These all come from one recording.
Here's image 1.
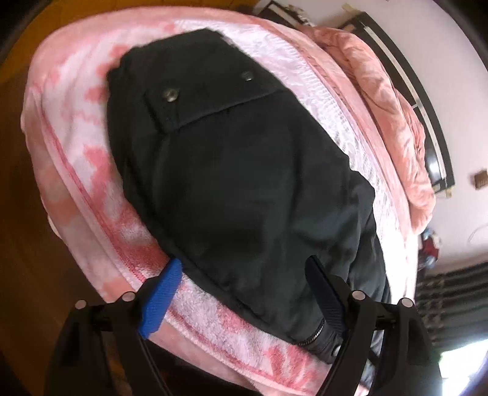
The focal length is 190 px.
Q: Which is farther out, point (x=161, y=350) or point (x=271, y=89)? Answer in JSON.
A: {"answer": "point (x=271, y=89)"}
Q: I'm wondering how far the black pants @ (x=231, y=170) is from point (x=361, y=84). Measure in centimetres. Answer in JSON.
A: {"answer_cm": 103.1}
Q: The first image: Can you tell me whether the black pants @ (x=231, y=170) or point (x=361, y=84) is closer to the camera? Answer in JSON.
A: {"answer": "black pants @ (x=231, y=170)"}
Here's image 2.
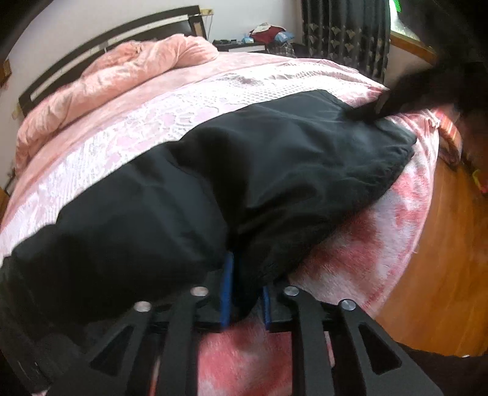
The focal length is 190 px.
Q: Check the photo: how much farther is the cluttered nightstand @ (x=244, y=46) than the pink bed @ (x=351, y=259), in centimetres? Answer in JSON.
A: {"answer_cm": 121.5}
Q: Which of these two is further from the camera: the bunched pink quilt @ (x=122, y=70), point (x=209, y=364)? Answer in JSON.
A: {"answer": "bunched pink quilt @ (x=122, y=70)"}
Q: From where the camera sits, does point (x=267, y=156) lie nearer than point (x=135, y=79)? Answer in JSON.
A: {"answer": true}
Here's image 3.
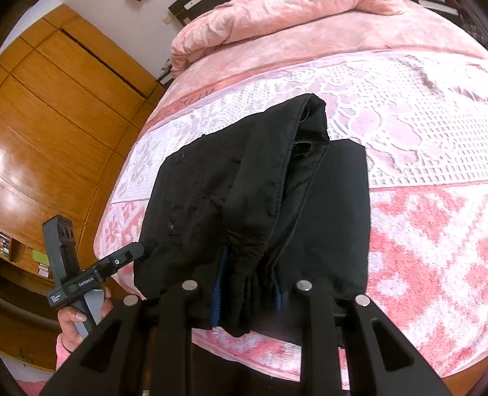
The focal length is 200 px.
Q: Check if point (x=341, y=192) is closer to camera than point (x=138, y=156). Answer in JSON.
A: {"answer": true}
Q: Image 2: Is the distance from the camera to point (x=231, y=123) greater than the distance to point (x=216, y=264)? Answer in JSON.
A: {"answer": true}
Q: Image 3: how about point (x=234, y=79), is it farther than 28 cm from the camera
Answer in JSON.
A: {"answer": true}
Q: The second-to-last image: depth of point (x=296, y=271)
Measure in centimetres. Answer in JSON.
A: {"answer_cm": 11.6}
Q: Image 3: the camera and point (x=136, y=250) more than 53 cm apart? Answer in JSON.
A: {"answer": false}
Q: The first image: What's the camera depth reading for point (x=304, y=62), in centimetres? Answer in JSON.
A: {"answer_cm": 36.6}
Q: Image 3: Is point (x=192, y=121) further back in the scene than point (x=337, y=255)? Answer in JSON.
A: {"answer": true}
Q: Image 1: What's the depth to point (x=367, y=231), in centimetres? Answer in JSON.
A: {"answer_cm": 22.5}
